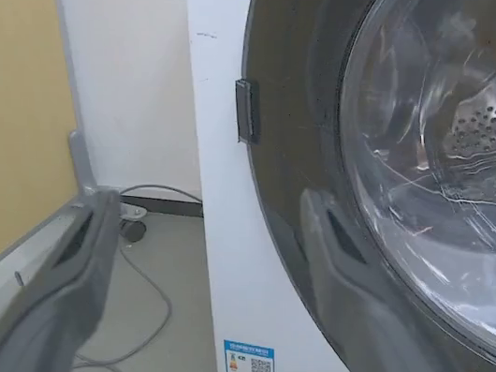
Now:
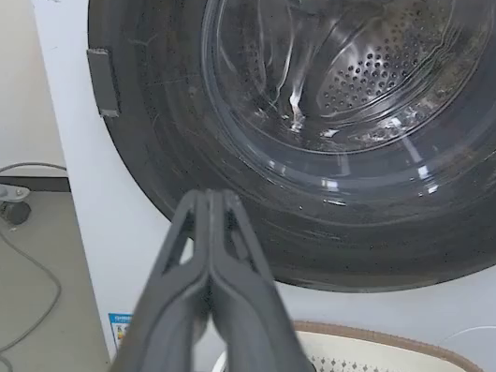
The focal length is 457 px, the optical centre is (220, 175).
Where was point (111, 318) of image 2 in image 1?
[226, 345]
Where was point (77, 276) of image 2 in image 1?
[186, 298]
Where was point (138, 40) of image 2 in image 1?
[282, 76]
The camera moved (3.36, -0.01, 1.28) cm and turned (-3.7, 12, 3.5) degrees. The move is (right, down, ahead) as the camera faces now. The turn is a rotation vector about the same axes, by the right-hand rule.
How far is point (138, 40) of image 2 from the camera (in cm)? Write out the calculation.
In image 1: (282, 76)
Lens distortion: small
With the camera's turn undone = (282, 76) rotated by (3.7, -12, -3.5) degrees = (179, 44)
Parallax in x = 179 - 138 = 41 px
Pixels from centre = 179 - 220 = -41 px
Depth = (focal length * move right - pixels from centre * move ahead) / parallax = (457 * 3.36 - (-41) * 1.28) / 41 = (1535.52 - (-52.48)) / 41 = 1588 / 41 = 38.7 cm
